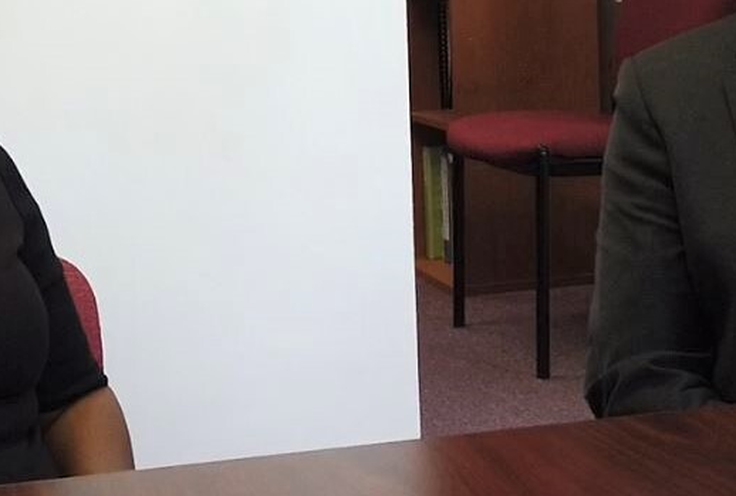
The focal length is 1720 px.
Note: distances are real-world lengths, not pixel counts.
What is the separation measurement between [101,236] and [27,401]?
83cm

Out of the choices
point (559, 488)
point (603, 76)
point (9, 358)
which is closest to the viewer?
point (559, 488)

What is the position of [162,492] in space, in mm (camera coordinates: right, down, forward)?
(-151, 180, 1286)

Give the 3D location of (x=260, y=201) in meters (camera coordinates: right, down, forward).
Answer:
(-0.16, -0.07, 2.62)

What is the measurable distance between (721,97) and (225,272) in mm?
1054

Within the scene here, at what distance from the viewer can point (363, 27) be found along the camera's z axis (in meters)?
2.63

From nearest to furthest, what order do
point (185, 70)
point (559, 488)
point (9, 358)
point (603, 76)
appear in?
point (559, 488), point (9, 358), point (185, 70), point (603, 76)

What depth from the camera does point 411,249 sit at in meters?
2.71

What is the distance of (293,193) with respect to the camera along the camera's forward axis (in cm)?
263

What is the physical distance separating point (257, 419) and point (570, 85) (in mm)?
2826

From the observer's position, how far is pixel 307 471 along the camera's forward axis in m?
1.33

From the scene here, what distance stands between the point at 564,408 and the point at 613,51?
1.49 m

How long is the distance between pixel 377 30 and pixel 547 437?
1362 millimetres

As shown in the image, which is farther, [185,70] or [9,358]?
[185,70]

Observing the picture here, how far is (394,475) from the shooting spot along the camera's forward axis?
1306 mm

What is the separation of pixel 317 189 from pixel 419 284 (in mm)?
2862

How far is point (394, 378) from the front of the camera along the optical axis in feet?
8.97

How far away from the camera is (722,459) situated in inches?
50.7

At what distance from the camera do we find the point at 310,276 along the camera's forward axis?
267 centimetres

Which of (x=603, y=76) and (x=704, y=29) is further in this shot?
(x=603, y=76)

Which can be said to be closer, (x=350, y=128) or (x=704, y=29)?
(x=704, y=29)

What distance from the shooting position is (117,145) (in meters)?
2.55

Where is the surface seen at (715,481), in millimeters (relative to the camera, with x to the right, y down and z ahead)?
(251, 168, 1236)
